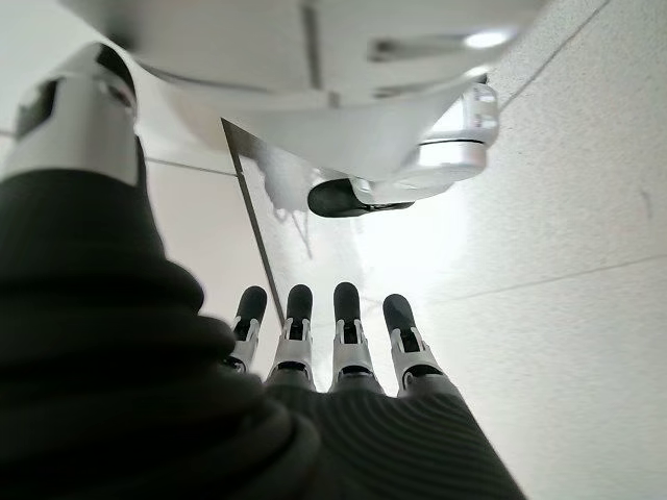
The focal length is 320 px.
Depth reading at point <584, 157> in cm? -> Roughly 50.2cm.
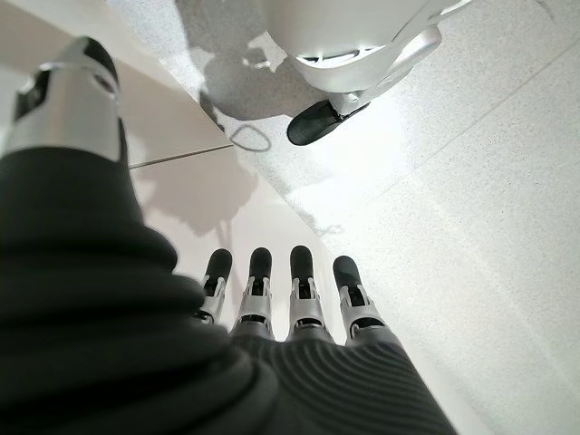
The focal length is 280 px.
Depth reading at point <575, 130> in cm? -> Roughly 56.8cm.
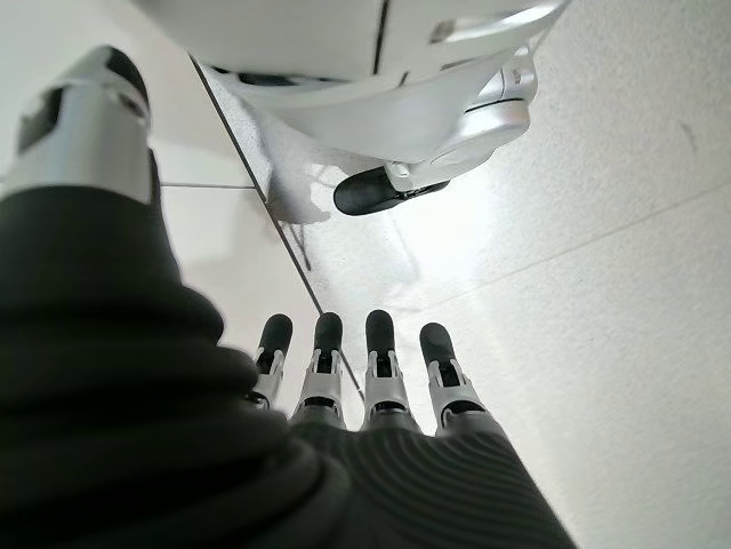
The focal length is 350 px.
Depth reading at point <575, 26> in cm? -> Roughly 50.2cm.
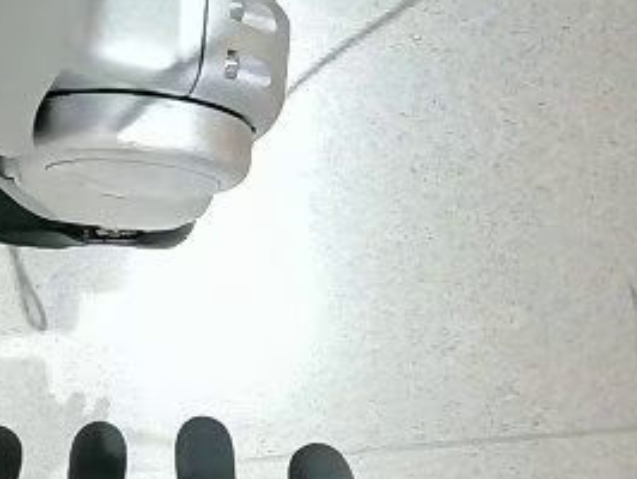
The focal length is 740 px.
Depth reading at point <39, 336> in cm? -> Roughly 51.6cm.
